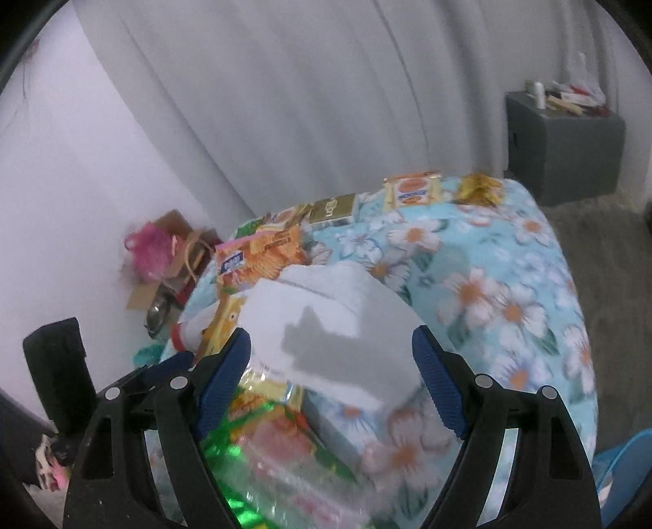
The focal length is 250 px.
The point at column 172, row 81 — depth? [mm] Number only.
703
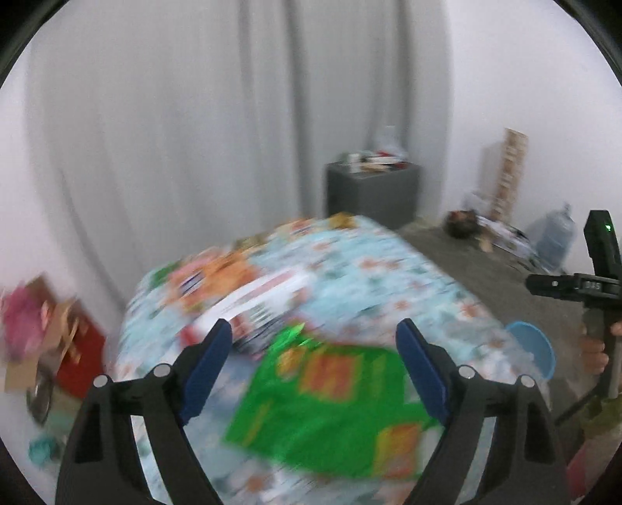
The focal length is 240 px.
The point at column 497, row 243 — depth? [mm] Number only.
1270
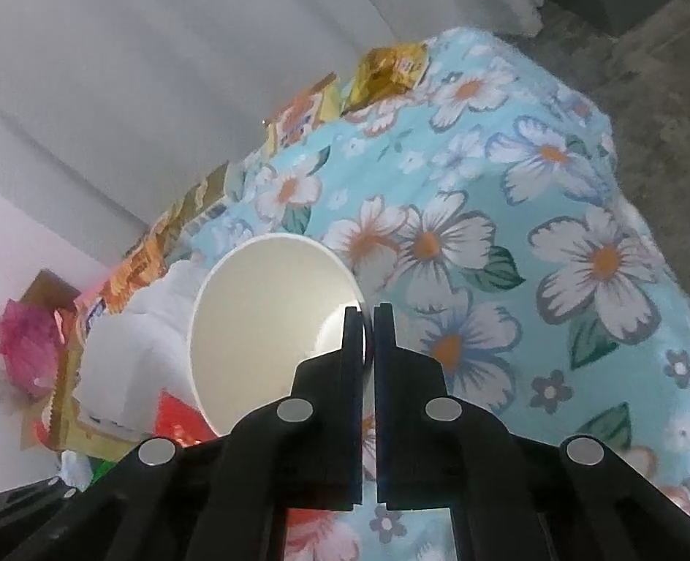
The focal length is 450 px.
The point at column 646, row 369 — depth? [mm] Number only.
149
